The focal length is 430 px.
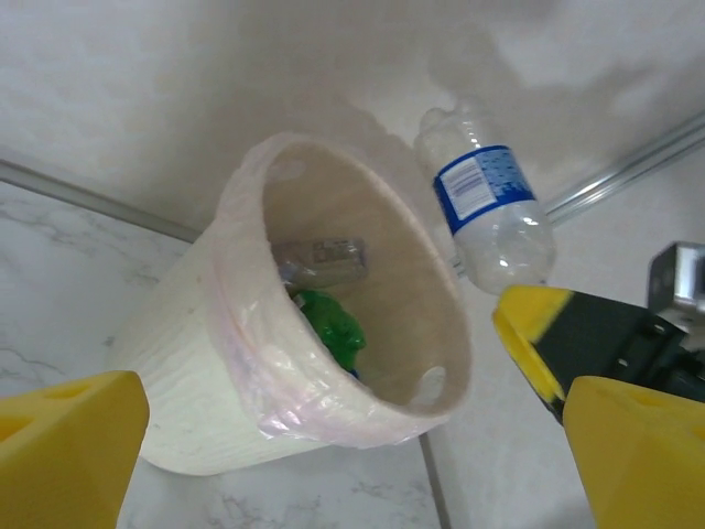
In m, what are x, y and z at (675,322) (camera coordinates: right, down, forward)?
(0.189, 0.035, 0.248)

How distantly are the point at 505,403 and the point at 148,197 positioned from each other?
66.9cm

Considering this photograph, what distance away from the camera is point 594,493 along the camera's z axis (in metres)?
0.085

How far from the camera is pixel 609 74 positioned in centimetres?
53.8

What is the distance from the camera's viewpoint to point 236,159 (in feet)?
1.805

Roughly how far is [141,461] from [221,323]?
0.247 meters

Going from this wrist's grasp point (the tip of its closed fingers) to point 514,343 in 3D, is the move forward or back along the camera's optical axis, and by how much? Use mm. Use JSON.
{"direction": "forward", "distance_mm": 157}

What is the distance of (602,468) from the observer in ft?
0.268

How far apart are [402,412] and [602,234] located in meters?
0.602

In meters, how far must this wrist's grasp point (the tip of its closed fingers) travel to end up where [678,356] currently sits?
0.186

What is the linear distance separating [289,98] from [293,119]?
0.098 ft

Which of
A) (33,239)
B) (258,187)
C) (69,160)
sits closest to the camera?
(258,187)

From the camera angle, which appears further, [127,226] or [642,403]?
[127,226]

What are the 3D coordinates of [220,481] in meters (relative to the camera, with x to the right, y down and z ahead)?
(-0.147, 0.247, 0.484)

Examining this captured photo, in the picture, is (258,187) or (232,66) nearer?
(258,187)

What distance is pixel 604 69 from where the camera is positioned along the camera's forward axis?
52.9cm

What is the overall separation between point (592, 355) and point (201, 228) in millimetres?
576

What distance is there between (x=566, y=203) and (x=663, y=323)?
0.611 metres

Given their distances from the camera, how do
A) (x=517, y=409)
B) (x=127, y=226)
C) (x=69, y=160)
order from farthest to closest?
(x=517, y=409), (x=127, y=226), (x=69, y=160)

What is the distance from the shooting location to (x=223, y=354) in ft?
0.966

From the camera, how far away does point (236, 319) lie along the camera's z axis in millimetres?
279

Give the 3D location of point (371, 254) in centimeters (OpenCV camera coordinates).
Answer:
(2.4, -1.0, 50.9)

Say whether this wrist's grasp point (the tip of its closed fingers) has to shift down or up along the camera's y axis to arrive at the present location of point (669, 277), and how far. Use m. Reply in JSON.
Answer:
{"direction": "up", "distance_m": 0.021}

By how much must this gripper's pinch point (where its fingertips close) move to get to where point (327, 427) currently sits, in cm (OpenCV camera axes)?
(-1.6, 7.9, 19.0)

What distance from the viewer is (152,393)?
14.81 inches

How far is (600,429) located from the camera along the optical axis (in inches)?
3.22

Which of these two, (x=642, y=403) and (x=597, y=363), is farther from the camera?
(x=597, y=363)
